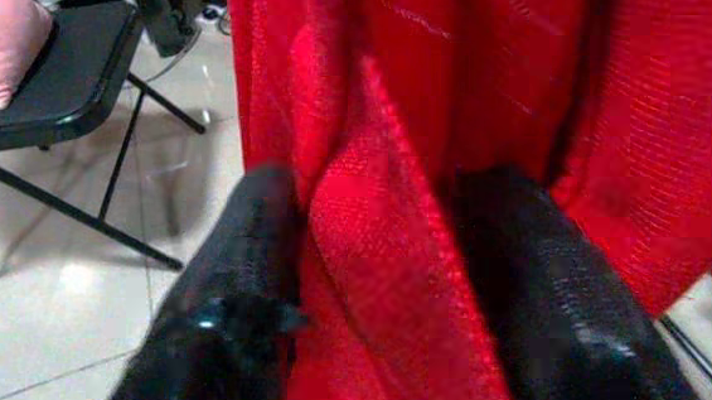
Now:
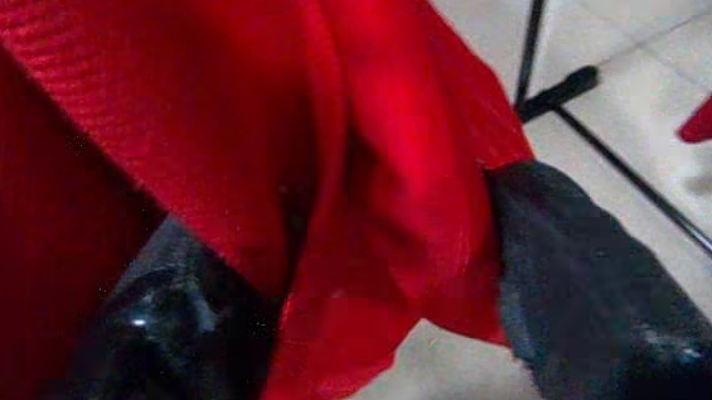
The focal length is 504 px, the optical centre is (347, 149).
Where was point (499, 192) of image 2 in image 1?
on the gripper
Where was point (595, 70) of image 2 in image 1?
hidden
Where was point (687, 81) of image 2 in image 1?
hidden
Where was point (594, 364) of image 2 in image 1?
on the gripper
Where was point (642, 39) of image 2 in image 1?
hidden
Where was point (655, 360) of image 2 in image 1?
on the gripper
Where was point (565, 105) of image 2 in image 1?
hidden
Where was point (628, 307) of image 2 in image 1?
on the gripper
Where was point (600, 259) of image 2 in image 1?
on the gripper
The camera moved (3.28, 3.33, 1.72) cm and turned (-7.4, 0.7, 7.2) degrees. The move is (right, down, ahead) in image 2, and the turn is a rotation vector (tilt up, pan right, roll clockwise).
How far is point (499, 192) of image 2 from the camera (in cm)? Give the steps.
Match in image 1: it moves with the camera, so can't triangulate
Depth ≈ 8.0 cm
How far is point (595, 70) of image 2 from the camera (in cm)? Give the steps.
Match in image 1: hidden, so can't triangulate
Depth ≈ 92.6 cm
